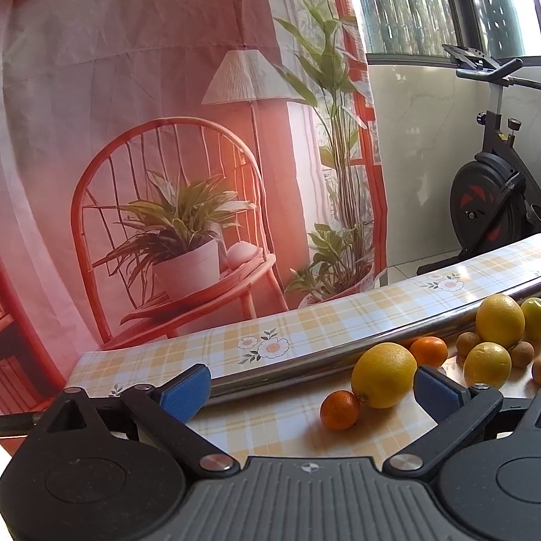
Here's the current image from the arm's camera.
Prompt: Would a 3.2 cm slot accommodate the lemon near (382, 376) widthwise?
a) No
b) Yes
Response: a) No

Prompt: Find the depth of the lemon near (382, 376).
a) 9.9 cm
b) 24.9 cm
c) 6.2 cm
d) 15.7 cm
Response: b) 24.9 cm

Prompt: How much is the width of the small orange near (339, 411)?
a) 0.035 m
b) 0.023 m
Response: a) 0.035 m

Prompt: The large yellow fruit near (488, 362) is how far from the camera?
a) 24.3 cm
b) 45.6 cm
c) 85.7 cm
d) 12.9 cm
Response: a) 24.3 cm

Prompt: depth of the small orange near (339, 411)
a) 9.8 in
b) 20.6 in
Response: a) 9.8 in

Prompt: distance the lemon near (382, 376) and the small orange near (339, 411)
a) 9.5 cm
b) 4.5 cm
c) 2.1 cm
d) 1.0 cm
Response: b) 4.5 cm

